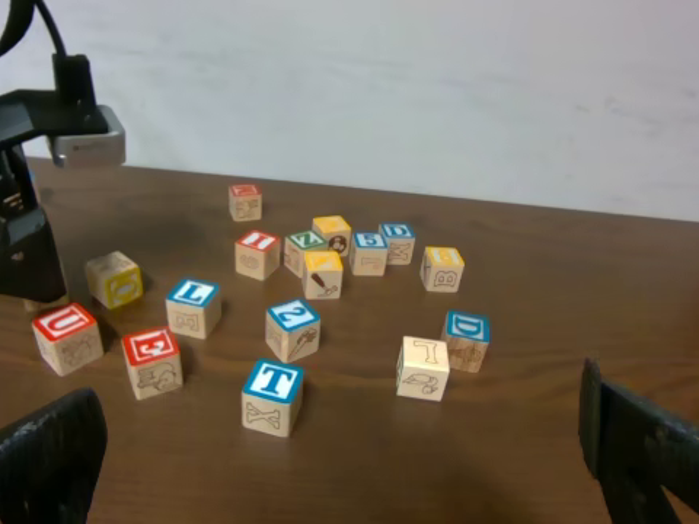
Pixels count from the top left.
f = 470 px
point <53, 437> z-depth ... 7.4 centimeters.
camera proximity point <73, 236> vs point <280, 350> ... Point <280, 350>.
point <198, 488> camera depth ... 25.2 centimeters.
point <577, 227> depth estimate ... 59.7 centimeters.
